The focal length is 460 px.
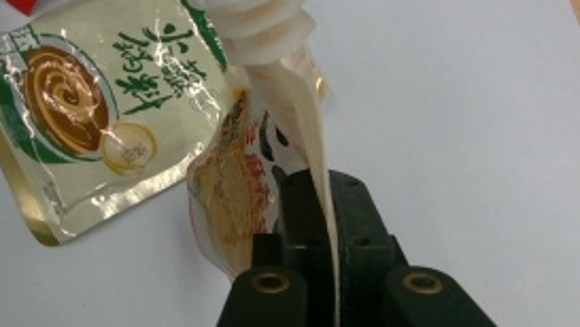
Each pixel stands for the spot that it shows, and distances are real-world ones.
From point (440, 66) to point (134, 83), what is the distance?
20.5 cm

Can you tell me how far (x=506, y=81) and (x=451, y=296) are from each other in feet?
1.025

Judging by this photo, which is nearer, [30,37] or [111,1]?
[30,37]

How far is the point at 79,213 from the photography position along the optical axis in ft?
0.766

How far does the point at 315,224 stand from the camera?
0.286ft

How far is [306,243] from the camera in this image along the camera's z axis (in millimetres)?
81

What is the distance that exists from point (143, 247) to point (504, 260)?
23.0cm

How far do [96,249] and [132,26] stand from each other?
0.124 metres

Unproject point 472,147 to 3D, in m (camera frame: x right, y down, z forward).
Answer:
(0.124, -0.011, 0.318)

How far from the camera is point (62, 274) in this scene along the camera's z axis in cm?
22.9

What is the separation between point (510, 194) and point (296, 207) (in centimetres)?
27.2

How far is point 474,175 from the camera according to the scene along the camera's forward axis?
0.314 m

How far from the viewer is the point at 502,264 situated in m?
0.305

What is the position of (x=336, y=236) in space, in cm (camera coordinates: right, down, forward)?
(0.8, 1.3, 8.3)

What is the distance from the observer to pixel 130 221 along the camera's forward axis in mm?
244

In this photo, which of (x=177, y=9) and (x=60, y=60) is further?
(x=177, y=9)

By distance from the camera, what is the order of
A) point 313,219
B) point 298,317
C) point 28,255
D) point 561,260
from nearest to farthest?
point 298,317 < point 313,219 < point 28,255 < point 561,260

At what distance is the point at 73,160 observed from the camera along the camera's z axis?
23.3cm

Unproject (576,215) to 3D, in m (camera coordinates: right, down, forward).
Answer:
(0.204, 0.037, 0.331)

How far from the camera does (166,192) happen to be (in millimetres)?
253

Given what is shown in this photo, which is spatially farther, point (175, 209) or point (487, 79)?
point (487, 79)

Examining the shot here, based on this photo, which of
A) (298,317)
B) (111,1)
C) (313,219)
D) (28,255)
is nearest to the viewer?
(298,317)

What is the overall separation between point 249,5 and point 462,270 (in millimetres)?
262
